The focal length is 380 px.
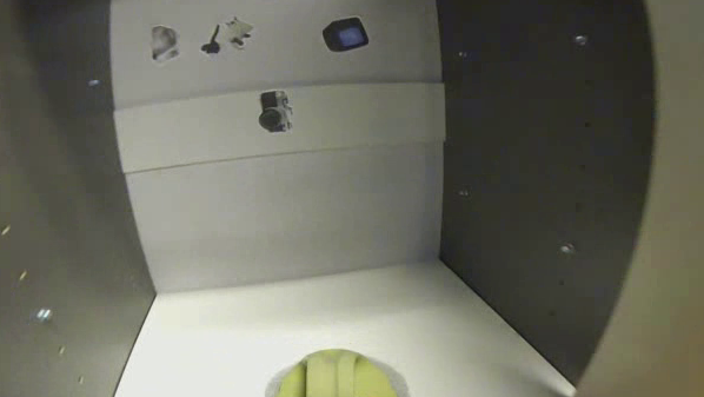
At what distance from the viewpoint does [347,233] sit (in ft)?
1.428

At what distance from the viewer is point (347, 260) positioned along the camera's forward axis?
1.465ft

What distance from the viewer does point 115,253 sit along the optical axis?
297 millimetres

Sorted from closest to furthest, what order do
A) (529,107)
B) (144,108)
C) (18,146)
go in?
(18,146) → (529,107) → (144,108)

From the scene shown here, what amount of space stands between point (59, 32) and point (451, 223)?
1.485 ft

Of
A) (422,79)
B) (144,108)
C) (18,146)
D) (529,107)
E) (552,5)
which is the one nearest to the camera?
(18,146)

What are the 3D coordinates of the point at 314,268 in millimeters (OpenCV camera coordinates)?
(-44, 94, 438)

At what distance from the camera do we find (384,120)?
1.327 feet

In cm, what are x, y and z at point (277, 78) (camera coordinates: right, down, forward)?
(-7.5, -14.2, 36.7)

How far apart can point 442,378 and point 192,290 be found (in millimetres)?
303

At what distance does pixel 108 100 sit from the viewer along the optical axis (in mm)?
306

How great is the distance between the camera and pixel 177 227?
1.247ft

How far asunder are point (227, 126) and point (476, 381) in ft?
1.152

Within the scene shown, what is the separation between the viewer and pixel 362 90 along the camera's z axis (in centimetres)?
38.9

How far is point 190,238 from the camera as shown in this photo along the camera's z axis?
387 millimetres

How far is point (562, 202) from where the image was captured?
0.796 feet

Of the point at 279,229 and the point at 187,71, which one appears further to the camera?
the point at 279,229

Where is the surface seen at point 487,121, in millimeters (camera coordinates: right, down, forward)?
(128, -83, 331)

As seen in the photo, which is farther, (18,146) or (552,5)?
(552,5)

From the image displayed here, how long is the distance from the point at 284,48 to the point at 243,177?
161 mm

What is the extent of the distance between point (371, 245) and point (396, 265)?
49mm

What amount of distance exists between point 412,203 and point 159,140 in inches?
11.63
